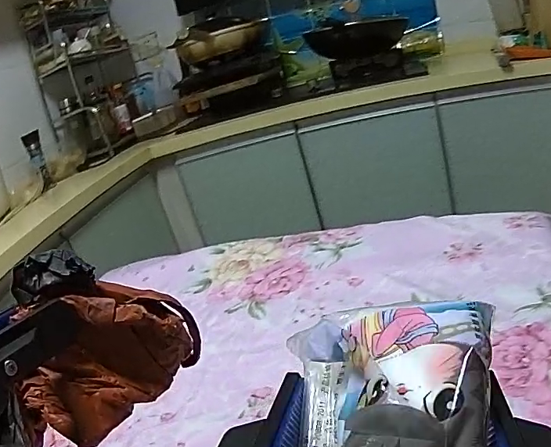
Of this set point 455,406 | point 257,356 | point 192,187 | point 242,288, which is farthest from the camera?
point 192,187

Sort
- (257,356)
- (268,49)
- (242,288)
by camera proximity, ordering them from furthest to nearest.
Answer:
(268,49), (242,288), (257,356)

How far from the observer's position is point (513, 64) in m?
1.037

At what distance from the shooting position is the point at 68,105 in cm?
148.5

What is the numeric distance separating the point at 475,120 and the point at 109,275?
915 millimetres

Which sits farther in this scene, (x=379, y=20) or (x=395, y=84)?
(x=379, y=20)

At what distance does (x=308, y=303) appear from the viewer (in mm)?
476

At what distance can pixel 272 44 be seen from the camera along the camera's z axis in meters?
1.683

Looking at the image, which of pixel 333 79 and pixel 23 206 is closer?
pixel 23 206

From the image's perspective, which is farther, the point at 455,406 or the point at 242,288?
the point at 242,288

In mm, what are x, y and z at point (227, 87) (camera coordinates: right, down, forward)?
(-146, -379, 1320)

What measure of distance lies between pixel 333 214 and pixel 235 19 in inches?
27.51

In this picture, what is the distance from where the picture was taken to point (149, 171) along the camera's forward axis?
1.349m

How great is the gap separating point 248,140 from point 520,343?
1038 millimetres

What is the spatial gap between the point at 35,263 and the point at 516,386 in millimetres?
294

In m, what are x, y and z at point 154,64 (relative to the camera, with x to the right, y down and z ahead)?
(-0.490, -0.613, 1.768)

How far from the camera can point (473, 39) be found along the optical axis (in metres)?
1.515

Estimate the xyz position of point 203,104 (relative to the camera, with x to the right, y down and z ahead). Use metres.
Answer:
(-0.269, -0.426, 1.693)

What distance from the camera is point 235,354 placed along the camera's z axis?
43.8cm

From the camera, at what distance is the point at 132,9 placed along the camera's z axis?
1717 mm

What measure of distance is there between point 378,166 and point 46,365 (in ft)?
3.694

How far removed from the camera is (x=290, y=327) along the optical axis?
1.476ft

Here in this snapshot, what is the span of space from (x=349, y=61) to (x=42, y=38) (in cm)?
101.1
